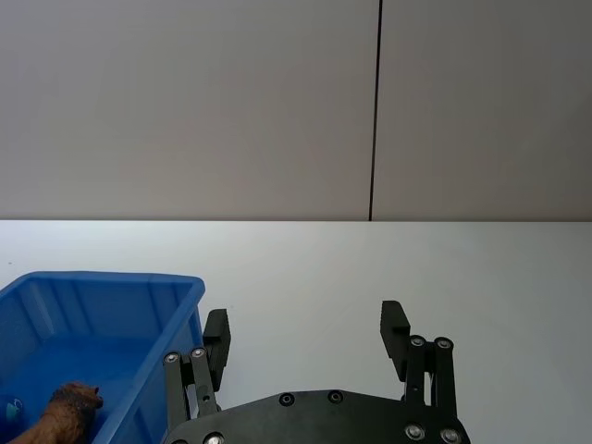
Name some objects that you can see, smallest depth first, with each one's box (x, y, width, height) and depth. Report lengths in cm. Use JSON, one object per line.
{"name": "brown toy animal", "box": [8, 382, 95, 62], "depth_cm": 24.5}
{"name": "blue plastic bin", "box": [0, 272, 204, 172], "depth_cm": 35.0}

